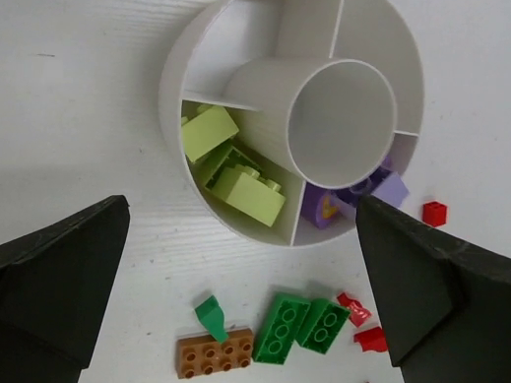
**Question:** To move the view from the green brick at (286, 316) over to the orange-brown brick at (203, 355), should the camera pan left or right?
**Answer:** left

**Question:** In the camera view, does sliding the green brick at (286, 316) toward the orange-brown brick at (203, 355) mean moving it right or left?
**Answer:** left

